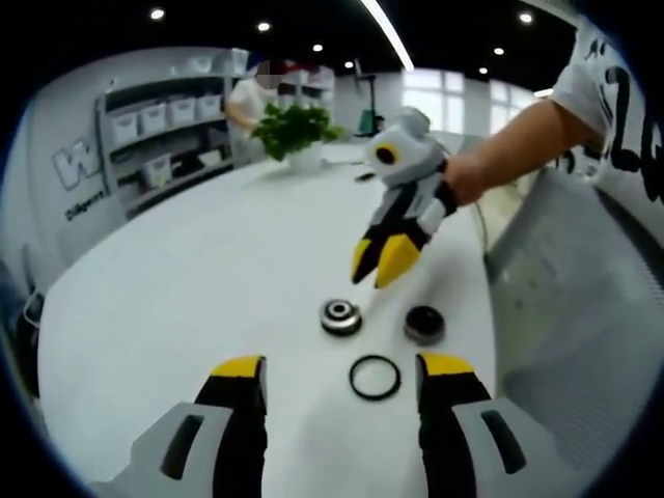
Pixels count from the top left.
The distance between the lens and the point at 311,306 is 9.7 in.
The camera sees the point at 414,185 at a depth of 9.0 in.
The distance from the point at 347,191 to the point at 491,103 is 186.2 in.
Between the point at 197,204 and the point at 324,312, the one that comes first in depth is the point at 324,312.
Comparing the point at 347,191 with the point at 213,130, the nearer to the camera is the point at 347,191.
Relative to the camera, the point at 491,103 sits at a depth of 110.3 in.
